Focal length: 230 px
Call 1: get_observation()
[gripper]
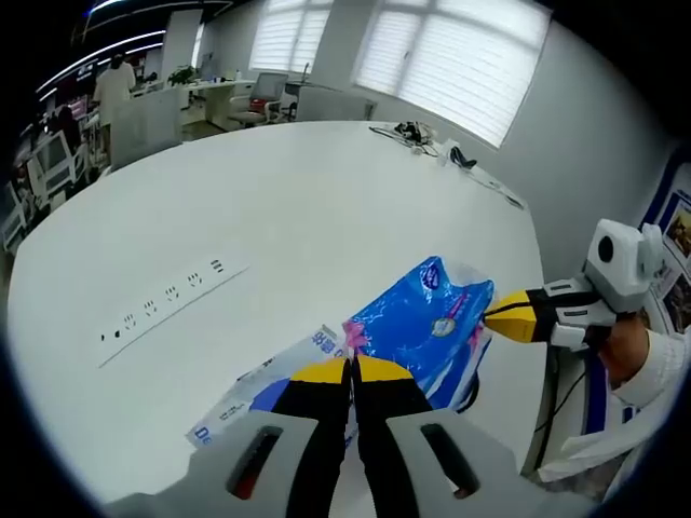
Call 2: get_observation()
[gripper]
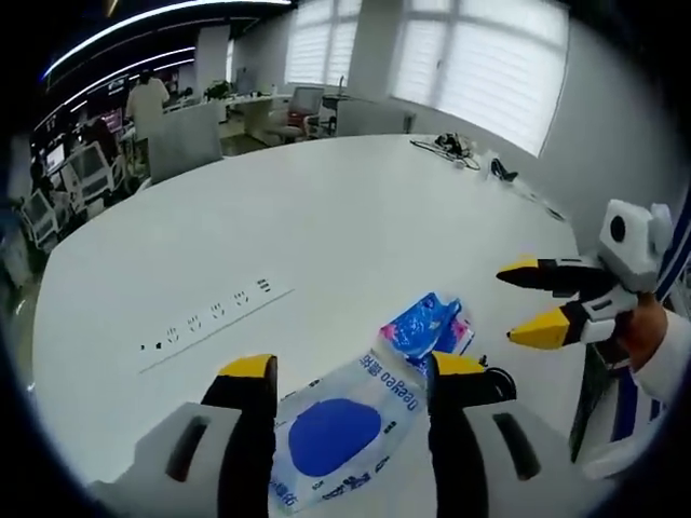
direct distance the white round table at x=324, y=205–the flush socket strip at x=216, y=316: 33.5 cm
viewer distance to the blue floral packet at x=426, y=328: 30.4 cm
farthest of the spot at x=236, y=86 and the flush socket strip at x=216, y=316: the spot at x=236, y=86
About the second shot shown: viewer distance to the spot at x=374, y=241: 44.5 cm
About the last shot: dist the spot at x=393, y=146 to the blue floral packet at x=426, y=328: 91.4 cm
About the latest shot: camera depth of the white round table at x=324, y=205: 50.8 cm
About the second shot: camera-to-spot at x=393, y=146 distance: 97.2 cm
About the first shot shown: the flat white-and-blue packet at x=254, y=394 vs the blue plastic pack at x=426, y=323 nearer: the blue plastic pack
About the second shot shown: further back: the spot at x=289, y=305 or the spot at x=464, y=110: the spot at x=464, y=110
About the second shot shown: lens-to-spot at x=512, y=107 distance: 126.0 cm
